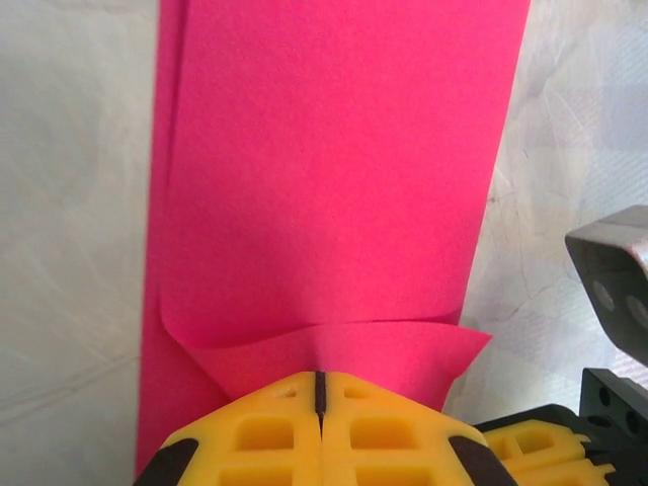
Between the point at (461, 447) and the paper near (334, 172), how far is it?
Answer:
Straight line: 5.6 centimeters.
Give me the depth of the paper near (334, 172).
Answer:
Maybe 8.5 centimeters.
camera to the point at (614, 239) distance pls
Answer:
It's 10.4 centimeters away.
What depth would a depth sensor at the camera report for the point at (627, 122)?
Answer:
Approximately 19.1 centimeters.
The point at (573, 234) closer than 20 centimeters to the lens? Write 1 for yes and 0 for no.
Answer:
1
please estimate depth for the point at (581, 181)
Answer:
17.1 centimeters from the camera.
Straight-line distance, the point at (451, 95) to the point at (614, 239)?
Answer:
Close to 5.8 centimeters.
Is the point at (461, 447) nearer to the point the photo was taken from than the point at (451, 95)? Write 1 for yes and 0 for no.
Answer:
1
